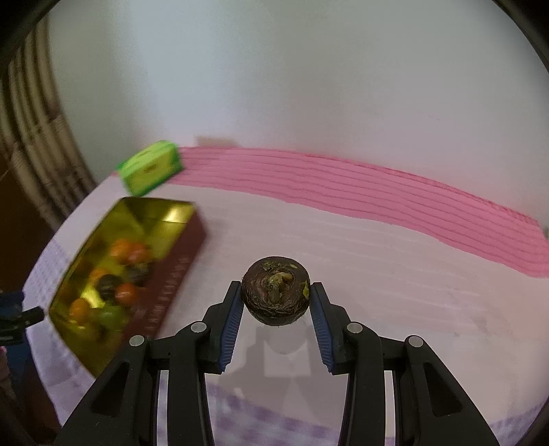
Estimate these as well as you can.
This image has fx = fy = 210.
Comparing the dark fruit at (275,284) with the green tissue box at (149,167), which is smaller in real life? The dark fruit.
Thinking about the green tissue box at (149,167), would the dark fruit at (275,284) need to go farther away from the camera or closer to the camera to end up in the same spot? Farther.
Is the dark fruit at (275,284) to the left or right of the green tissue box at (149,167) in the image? Right.
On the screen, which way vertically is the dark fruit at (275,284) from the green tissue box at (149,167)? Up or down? Down.
